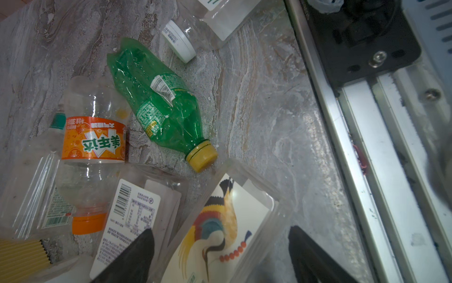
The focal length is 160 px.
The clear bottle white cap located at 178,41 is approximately 2.0 cm in width.
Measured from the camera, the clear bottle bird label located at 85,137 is 15.9 cm away.
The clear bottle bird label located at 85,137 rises 5.9 cm from the tabletop.
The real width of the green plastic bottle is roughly 6.4 cm.
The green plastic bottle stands 4.6 cm high.
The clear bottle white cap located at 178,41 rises 3.8 cm from the tabletop.
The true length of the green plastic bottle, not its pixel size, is 16.1 cm.
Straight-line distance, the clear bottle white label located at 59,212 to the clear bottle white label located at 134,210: 10.3 cm.
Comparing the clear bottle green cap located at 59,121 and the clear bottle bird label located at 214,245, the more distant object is the clear bottle green cap.
